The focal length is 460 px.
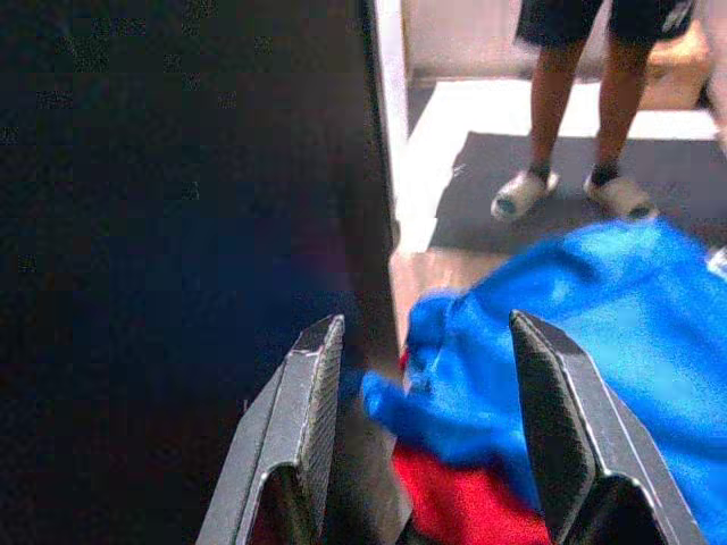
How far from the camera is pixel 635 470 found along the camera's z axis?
65mm

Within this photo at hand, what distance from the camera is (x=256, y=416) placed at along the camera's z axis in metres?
0.077

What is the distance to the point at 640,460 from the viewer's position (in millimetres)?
67

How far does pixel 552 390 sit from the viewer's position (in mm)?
84

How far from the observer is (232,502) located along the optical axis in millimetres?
65

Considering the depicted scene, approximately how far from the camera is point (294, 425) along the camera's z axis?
0.242ft

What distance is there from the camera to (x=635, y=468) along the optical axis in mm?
66

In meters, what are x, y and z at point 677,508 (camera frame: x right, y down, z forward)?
(0.042, 0.032, 0.062)

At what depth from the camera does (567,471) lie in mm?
75

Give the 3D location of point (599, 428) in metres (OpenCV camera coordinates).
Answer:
(0.036, 0.024, 0.072)

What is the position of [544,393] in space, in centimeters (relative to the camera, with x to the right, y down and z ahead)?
(3.3, 2.3, 8.7)

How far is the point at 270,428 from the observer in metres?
0.074

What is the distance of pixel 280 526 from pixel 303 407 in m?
0.018
